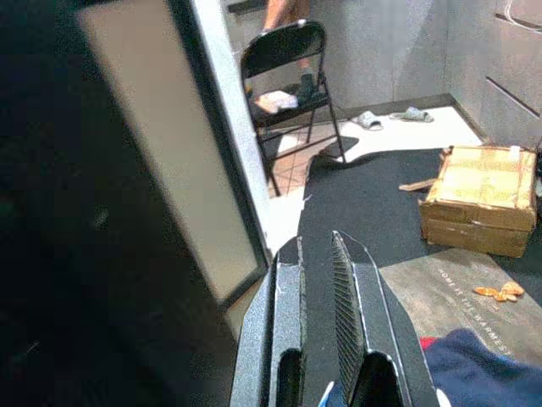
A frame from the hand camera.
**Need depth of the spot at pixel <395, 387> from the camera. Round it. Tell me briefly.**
Roughly 6 cm from the viewpoint.

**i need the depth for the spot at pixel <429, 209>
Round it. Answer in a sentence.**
The depth is 112 cm.

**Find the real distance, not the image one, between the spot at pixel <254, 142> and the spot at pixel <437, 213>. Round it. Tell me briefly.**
Straight line: 65 cm.

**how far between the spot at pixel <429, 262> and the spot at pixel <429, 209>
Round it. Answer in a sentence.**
The distance is about 17 cm.

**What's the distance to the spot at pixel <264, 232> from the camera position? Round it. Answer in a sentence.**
I'd say 122 cm.

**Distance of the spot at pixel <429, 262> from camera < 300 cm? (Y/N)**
Y

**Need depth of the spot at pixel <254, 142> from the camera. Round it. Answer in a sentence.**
The spot at pixel <254, 142> sits about 122 cm away.

